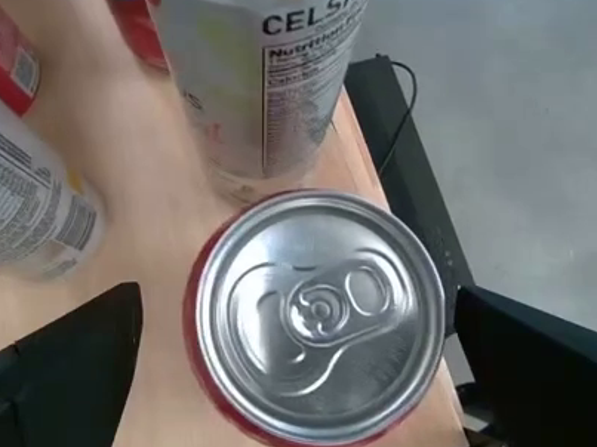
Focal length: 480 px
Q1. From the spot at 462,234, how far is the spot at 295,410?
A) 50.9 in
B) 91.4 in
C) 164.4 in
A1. A) 50.9 in

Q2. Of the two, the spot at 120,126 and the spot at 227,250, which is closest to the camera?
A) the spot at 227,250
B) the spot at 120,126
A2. A) the spot at 227,250

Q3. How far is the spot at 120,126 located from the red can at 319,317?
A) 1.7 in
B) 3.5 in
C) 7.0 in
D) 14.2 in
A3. C) 7.0 in

